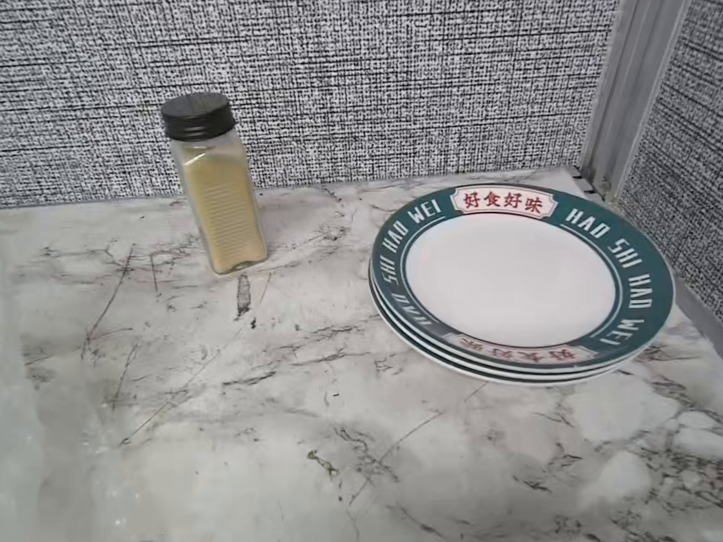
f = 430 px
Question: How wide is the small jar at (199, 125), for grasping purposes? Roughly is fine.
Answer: 4 cm

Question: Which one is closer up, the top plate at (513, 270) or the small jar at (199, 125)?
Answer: the small jar

